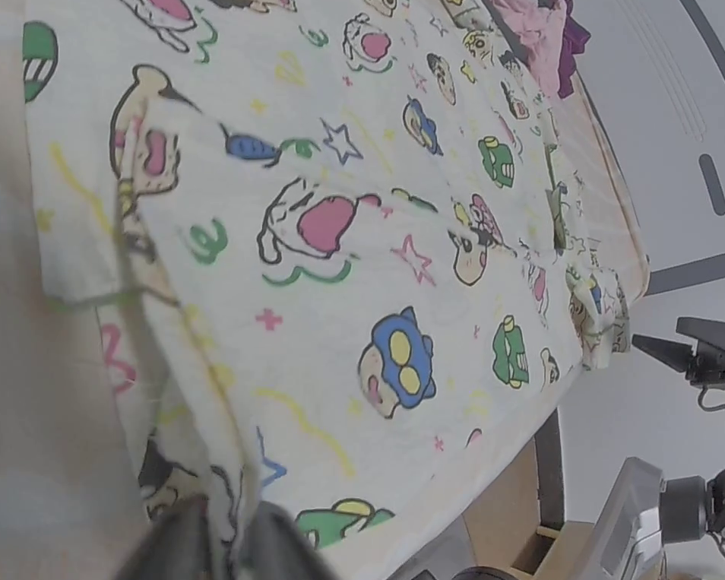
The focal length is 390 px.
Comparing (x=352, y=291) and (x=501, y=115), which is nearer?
(x=352, y=291)

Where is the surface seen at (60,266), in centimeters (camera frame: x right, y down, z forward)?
(-7.4, -0.7, 7.9)

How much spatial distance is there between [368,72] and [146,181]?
0.171m

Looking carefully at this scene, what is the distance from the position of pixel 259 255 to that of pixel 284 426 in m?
0.053

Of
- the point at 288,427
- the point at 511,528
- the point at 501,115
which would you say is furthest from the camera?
the point at 511,528

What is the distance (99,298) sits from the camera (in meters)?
0.084

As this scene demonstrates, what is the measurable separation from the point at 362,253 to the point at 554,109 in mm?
700

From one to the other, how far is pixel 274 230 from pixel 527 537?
1526 millimetres

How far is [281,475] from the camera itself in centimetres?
9.8

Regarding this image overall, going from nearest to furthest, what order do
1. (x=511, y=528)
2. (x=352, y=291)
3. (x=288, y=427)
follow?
(x=288, y=427) → (x=352, y=291) → (x=511, y=528)

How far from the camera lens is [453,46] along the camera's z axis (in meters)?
0.337

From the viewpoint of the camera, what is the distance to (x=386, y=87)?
0.766 ft

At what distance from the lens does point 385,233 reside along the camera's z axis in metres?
0.169

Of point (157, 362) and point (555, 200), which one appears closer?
point (157, 362)

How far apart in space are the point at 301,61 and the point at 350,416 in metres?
0.165

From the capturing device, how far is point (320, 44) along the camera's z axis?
7.78 inches

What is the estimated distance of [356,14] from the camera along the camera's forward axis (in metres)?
0.239

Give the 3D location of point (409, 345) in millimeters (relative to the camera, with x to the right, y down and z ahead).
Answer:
(19, 22, 166)

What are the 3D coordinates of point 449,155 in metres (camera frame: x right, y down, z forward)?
(0.062, -0.090, 0.273)

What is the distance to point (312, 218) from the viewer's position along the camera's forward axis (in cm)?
14.4

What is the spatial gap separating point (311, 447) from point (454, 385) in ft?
0.331

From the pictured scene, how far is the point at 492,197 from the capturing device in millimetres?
317

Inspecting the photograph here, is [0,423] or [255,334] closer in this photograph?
[0,423]
